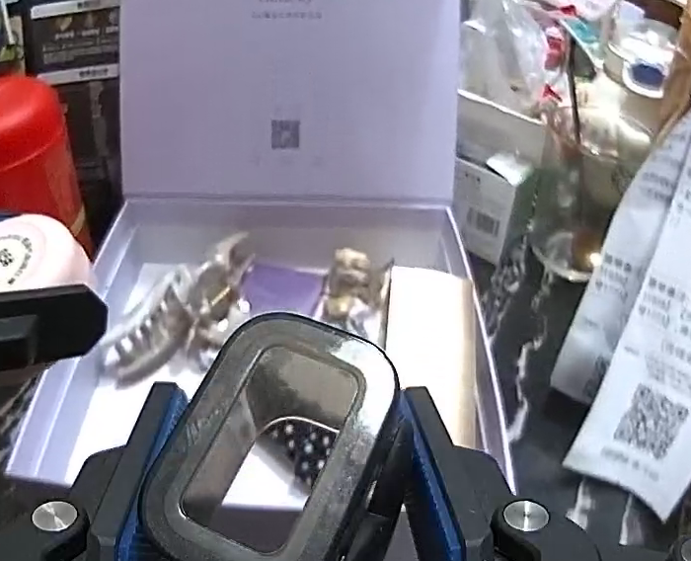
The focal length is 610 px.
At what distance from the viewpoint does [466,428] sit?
0.878 ft

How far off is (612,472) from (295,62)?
1.012 feet

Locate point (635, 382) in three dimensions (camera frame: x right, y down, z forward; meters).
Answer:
(0.153, 0.055, 0.291)

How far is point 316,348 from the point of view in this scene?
0.306 ft

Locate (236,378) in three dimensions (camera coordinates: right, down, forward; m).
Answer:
(-0.016, 0.015, 0.090)

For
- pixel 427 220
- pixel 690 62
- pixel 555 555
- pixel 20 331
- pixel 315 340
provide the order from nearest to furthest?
pixel 555 555
pixel 315 340
pixel 20 331
pixel 690 62
pixel 427 220

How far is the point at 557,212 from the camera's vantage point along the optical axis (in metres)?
0.446

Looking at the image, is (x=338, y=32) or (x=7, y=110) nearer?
(x=7, y=110)

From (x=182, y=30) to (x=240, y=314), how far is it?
18.6 cm

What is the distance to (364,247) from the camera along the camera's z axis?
16.42 inches

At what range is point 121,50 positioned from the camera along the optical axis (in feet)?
1.182

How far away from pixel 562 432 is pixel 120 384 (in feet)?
0.854

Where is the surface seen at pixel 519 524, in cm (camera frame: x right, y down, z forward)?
(2.5, 3.5, 7.9)

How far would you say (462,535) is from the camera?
0.078 metres

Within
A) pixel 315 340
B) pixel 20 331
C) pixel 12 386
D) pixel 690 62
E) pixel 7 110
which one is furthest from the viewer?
pixel 12 386

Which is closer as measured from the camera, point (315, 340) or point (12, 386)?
point (315, 340)

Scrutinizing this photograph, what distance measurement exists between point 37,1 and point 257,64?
16.5 centimetres

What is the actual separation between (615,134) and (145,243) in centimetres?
36.7

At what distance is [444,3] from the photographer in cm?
35.7

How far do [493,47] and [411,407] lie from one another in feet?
1.382

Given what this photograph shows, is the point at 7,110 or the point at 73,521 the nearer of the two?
the point at 73,521

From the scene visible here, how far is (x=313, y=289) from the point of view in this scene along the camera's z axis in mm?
389

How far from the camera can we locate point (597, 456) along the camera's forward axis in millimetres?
298
